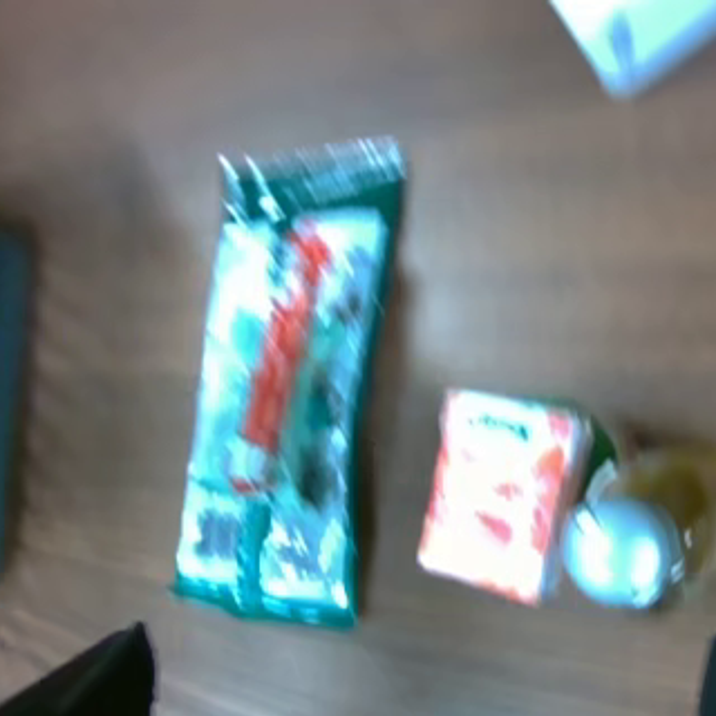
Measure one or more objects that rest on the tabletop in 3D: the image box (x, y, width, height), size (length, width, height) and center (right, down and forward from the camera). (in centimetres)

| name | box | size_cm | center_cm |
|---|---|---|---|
| green snack packet | [175, 139, 230, 487] | [30.3, 13.2, 5.8] | [-5.4, 0.7, 45.7] |

